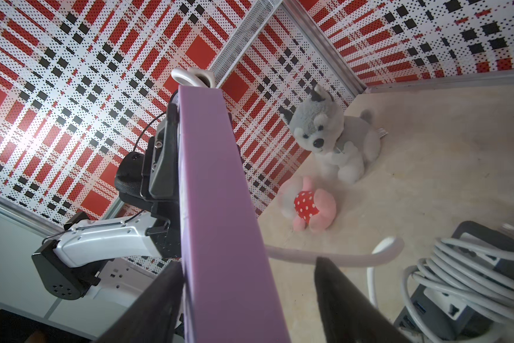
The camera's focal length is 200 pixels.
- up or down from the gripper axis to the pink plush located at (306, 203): down
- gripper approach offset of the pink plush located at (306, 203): 32.1 centimetres
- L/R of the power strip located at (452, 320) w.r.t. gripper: right
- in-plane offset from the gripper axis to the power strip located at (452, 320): right: 21.8 centimetres, down: 14.4 centimetres
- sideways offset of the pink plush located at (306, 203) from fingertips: right: 13.9 centimetres
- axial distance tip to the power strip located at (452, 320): 5.7 centimetres
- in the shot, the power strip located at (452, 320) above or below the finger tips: below
